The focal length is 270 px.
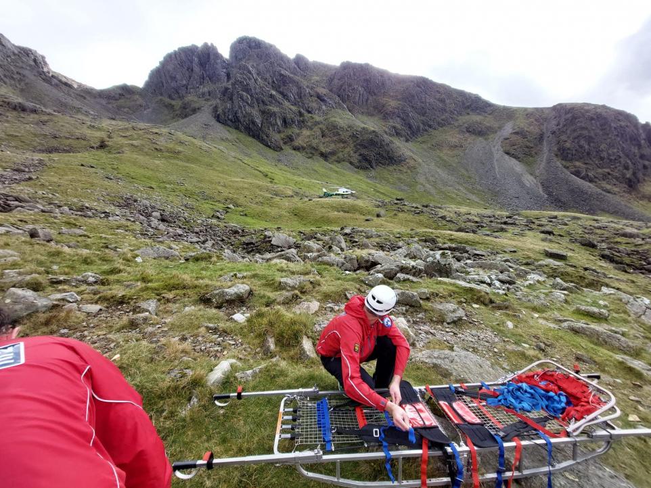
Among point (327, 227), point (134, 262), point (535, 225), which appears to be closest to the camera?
point (134, 262)

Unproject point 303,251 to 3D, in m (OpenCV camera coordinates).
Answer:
(-1.72, 0.56, 21.50)

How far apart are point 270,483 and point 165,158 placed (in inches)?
3209

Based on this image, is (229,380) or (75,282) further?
(75,282)

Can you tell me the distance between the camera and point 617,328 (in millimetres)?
11984

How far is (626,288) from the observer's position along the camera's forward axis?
20109 mm

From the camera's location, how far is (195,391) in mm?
5730

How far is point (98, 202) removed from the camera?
27.0 metres

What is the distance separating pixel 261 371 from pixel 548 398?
6389 millimetres

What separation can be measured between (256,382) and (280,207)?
43.7m

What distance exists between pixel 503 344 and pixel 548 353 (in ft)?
4.72

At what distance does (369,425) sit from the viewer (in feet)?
15.7

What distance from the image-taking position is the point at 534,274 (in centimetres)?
1922

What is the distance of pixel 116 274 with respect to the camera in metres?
11.5

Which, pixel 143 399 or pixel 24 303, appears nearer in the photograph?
pixel 143 399

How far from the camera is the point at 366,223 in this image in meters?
42.2

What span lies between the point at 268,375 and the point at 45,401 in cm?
524

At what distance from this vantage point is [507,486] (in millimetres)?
4406

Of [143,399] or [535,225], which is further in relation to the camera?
[535,225]

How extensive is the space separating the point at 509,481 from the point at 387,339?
2.78 m

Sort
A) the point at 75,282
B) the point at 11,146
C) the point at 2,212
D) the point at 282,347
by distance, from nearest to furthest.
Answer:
the point at 282,347, the point at 75,282, the point at 2,212, the point at 11,146

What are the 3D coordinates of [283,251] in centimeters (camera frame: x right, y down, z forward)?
(-320, 55, 2109)

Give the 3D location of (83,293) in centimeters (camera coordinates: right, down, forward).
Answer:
(-828, 170, 938)
